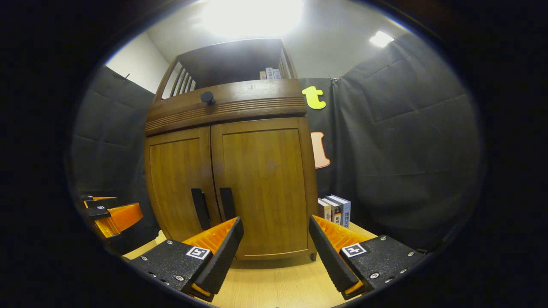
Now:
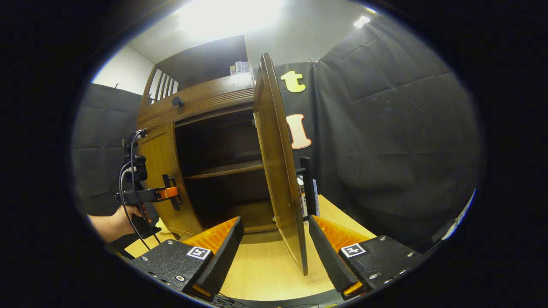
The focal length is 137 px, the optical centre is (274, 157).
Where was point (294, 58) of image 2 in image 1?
[314, 73]
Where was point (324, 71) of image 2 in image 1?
[346, 89]
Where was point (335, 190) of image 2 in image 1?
[353, 210]
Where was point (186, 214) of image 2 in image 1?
hidden
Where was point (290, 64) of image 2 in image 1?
[310, 79]
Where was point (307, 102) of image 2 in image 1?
[326, 120]
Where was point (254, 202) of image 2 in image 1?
hidden
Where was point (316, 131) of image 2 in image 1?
[335, 150]
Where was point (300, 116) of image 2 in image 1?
[320, 134]
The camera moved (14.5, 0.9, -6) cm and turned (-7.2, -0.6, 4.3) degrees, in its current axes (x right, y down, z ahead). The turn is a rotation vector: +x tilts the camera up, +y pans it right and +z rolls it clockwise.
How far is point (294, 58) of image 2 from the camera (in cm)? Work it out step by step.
Match in image 1: (314, 73)
Lens distortion: too large to triangulate
Estimated depth ≈ 113.4 cm
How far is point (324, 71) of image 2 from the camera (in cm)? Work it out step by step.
Match in image 1: (346, 89)
Lens distortion: too large to triangulate
Estimated depth ≈ 90.0 cm
